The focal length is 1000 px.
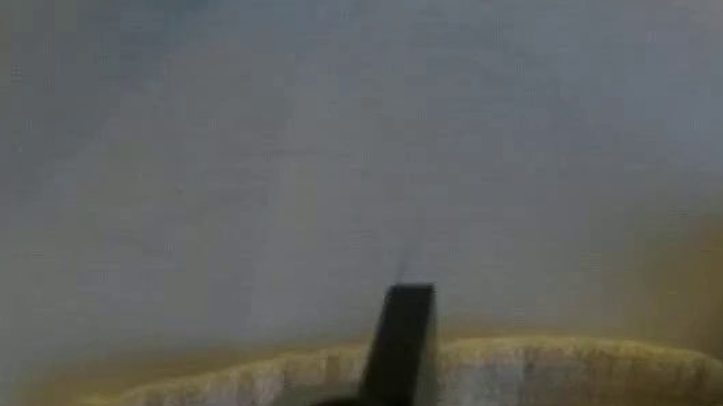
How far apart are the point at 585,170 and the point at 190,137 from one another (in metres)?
0.086

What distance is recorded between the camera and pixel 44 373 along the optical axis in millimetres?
237

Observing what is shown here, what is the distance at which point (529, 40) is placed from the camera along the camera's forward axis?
8.43 inches

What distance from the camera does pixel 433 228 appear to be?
222 millimetres

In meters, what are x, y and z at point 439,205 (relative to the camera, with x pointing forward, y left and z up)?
(0.221, -0.017, -0.001)

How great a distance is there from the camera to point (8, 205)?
233mm

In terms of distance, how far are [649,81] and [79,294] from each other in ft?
0.439

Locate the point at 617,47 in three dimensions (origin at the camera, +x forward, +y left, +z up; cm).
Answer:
(21.2, -5.5, 3.4)

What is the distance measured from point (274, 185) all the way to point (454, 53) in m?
0.049

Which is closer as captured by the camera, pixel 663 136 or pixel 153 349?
pixel 663 136

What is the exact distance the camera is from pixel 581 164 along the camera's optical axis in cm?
21.6

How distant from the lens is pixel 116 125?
22.8 cm

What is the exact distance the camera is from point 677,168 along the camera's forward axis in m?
0.213

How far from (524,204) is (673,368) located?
49 mm

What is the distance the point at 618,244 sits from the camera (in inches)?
8.54

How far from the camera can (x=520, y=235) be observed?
0.220m

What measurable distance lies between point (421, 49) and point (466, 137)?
0.070 ft

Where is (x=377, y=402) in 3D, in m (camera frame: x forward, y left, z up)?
(0.122, -0.002, -0.024)

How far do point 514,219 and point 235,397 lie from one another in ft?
0.239
